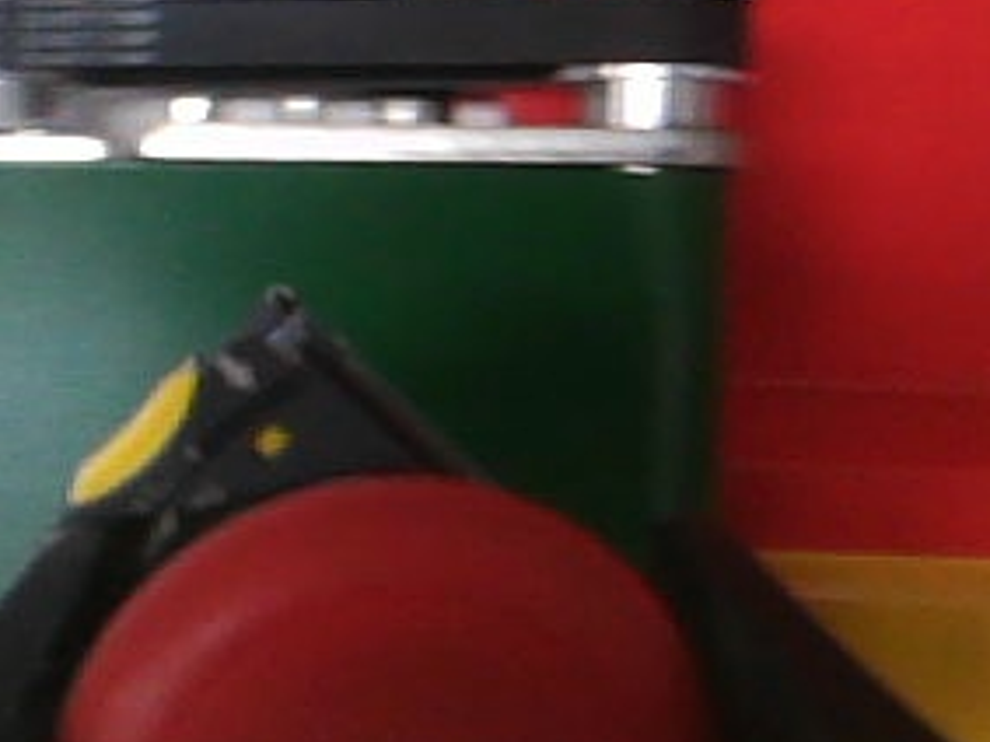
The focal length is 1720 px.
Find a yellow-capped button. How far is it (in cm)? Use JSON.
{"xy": [159, 421], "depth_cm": 12.1}
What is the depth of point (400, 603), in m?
0.09
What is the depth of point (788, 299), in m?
0.29
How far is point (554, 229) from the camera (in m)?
0.22
